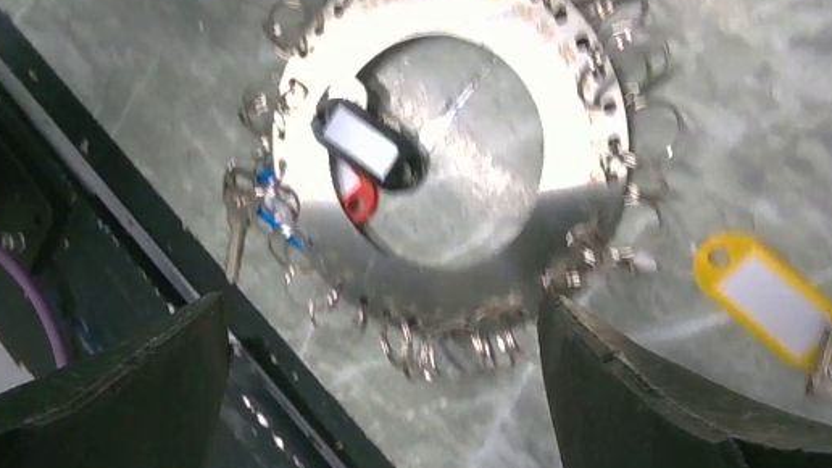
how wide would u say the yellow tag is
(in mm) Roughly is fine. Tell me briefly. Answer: Roughly 21 mm.
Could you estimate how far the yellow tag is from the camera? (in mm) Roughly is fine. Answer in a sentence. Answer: It's roughly 189 mm from the lens.
